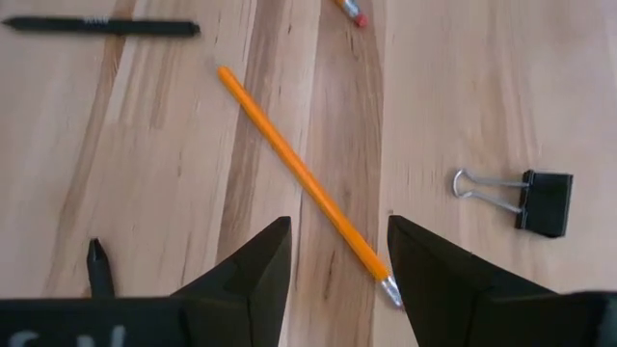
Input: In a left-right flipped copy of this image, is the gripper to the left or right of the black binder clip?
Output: right
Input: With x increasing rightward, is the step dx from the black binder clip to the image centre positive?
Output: no
